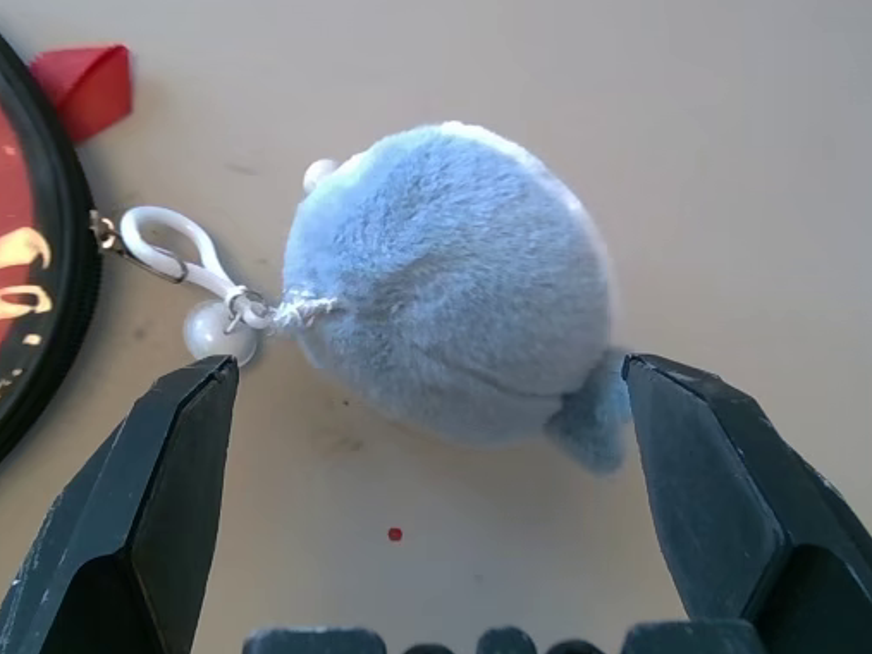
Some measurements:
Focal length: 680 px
Q1. Not the length, the width: how wide is the grey plush charm (cm)? Round it.
A1. 7cm

Q2. how far away is the grey plush charm from the camera in this shot
Measure in cm. Round it.
A2. 13cm

